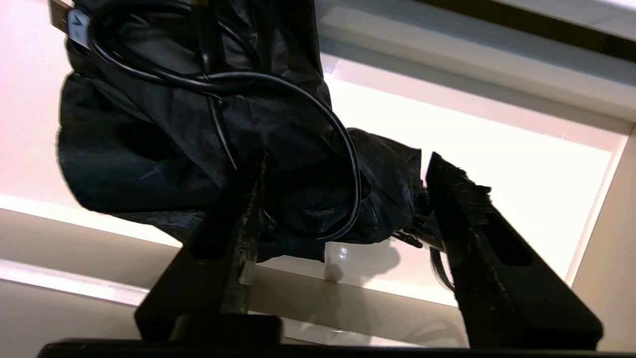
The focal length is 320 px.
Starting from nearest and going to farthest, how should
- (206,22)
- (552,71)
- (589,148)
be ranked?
(206,22)
(552,71)
(589,148)

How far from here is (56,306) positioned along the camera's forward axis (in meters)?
0.168

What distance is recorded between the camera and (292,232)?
15.6cm

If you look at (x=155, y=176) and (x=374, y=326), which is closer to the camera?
(x=155, y=176)

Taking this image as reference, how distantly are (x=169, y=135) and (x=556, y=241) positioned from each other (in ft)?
0.963

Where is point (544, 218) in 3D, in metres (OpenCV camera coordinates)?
(0.180, 0.030, 0.252)

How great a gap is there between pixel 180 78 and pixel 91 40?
4.1 cm

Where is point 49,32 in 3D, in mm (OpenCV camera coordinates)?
(-184, -101, 214)

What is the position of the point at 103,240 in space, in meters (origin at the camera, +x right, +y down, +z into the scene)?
(-0.156, 0.043, 0.227)

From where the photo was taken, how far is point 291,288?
233mm

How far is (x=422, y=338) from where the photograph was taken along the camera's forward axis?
0.714ft

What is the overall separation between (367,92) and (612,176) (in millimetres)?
209

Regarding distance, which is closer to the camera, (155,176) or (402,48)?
(155,176)

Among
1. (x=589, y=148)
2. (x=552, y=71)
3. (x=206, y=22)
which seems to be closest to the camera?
(x=206, y=22)

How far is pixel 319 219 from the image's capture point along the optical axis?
0.523ft

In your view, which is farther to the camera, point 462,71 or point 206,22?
point 462,71

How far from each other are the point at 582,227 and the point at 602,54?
15.6cm

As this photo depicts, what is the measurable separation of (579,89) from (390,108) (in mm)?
119

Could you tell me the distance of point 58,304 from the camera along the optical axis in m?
0.170

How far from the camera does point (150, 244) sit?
0.239 m

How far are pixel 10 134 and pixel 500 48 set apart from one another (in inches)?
12.89

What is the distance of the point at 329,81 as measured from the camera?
224 millimetres

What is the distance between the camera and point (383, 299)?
25.1 centimetres
